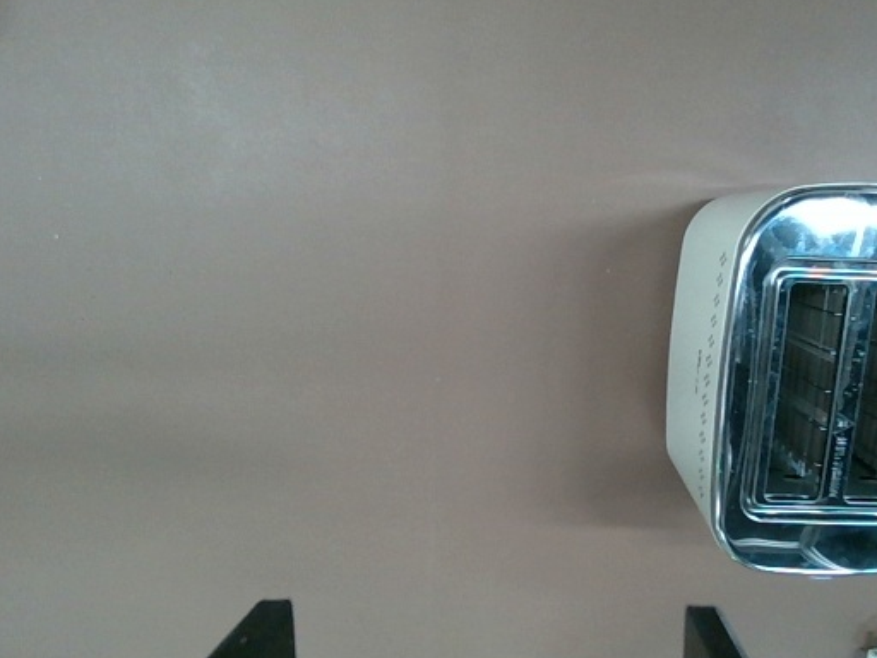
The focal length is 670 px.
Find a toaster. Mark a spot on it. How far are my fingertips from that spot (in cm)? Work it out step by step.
Where the fingertips would meet: at (495, 619), depth ≈ 16.4 cm
Toaster: at (826, 319), depth ≈ 40.6 cm
Ahead = object depth - fingertip depth = 40.6 - 16.4 = 24.2 cm
Right of the fingertips ≈ 18.8 cm
Down from the fingertips ≈ -9.6 cm
Straight-line distance = sqrt(ahead^2 + right^2 + down^2) = sqrt(24.2^2 + 18.8^2 + (-9.6)^2) = 32.1 cm
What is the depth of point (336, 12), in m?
0.514
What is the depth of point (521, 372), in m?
0.583
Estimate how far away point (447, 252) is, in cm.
55.8
